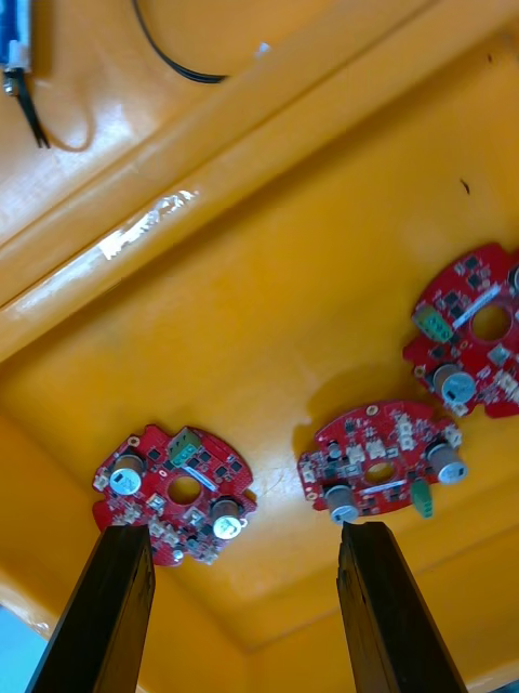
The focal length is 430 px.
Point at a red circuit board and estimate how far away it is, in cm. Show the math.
Pixel: (446, 316)
Endpoints: (461, 258), (461, 415)
Apparent size = 415 - 258 = 157 px
Real size: about 8.0 cm
Depth = focal length * real size / apparent size = 430 * 8.0 / 157 = 21.9 cm
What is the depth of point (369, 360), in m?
0.227
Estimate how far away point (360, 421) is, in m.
0.223
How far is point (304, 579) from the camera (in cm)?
28.6
